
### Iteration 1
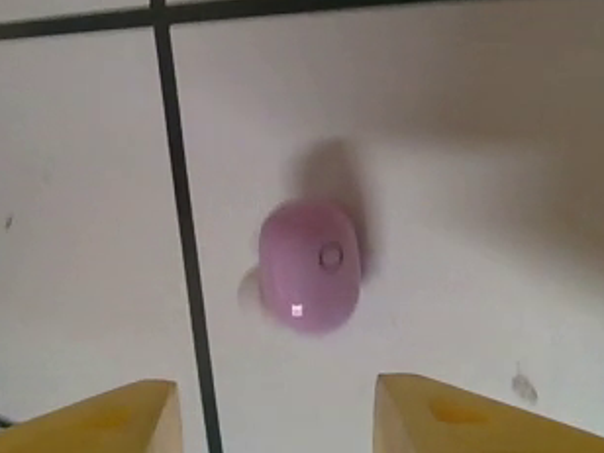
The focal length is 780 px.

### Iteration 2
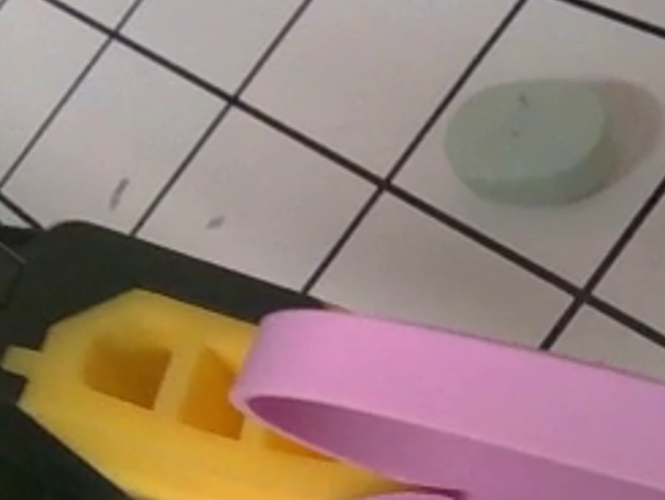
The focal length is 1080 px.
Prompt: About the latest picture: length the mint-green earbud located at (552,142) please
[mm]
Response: Approximately 63 millimeters

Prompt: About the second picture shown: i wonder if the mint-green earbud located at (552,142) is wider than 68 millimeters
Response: Nope

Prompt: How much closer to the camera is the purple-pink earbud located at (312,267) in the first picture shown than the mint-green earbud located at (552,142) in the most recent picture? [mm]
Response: 253 millimeters

